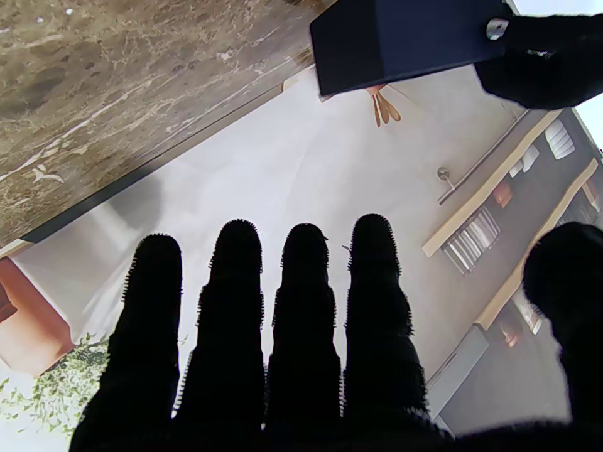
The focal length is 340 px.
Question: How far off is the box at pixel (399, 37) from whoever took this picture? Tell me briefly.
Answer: 268mm, roughly.

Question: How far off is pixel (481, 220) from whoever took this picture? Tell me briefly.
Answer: 798mm, roughly.

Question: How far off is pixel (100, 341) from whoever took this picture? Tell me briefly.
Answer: 499mm, roughly.

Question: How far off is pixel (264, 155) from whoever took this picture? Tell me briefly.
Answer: 638mm, roughly.

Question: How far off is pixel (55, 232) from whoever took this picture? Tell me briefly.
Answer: 487mm, roughly.

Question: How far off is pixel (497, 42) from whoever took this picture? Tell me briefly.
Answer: 287mm, roughly.

